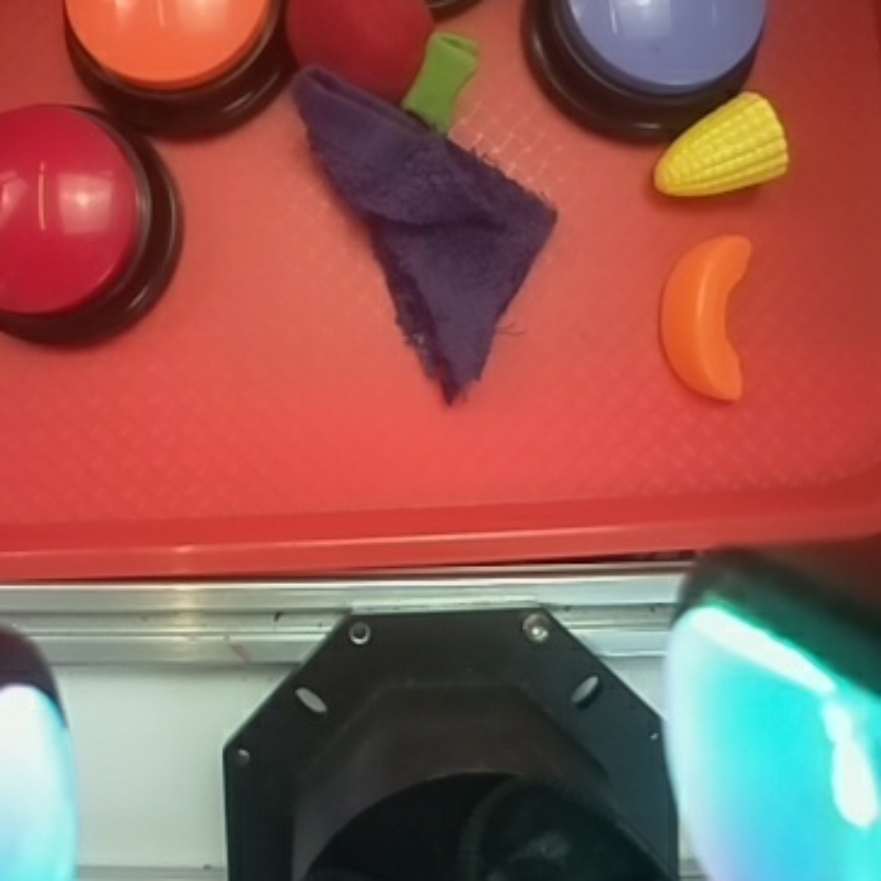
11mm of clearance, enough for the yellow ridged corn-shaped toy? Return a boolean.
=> False
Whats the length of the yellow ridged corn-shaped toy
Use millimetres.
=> Roughly 46mm
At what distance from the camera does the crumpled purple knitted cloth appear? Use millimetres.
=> Roughly 273mm
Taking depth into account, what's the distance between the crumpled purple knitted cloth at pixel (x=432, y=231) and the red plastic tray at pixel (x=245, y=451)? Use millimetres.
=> Roughly 102mm
